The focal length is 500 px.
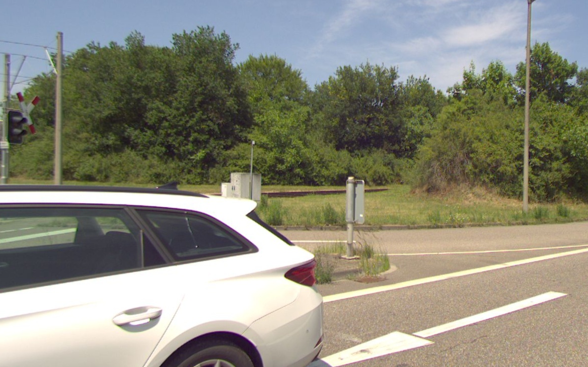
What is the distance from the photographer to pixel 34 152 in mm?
43840

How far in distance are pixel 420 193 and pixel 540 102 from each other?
10.9 m

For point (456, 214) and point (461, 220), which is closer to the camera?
point (461, 220)

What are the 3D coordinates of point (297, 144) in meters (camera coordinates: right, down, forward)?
(0.38, -3.26, 43.68)

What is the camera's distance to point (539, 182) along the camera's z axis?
24934 millimetres

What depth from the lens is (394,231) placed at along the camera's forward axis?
48.8ft

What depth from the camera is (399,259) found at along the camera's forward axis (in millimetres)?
9411

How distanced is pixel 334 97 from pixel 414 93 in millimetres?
10517

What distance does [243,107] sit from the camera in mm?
46254

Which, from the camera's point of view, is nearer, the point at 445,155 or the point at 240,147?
the point at 445,155

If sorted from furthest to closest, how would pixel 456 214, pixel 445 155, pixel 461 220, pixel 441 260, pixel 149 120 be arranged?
1. pixel 149 120
2. pixel 445 155
3. pixel 456 214
4. pixel 461 220
5. pixel 441 260

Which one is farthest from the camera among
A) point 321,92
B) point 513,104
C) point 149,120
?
point 321,92

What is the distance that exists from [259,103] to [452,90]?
2046cm

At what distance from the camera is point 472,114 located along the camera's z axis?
2976 cm

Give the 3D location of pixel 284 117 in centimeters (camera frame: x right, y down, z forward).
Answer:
(-89, -635, 5042)

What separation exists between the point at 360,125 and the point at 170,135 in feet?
69.4

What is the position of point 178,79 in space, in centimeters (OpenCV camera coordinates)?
(-954, -844, 4331)

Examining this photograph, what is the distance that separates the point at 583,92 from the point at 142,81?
34019 millimetres

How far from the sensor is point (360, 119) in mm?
54247

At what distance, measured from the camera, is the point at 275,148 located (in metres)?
43.5

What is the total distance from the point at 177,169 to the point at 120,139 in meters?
5.89

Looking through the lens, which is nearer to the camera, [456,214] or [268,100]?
[456,214]

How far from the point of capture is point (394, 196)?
29562mm
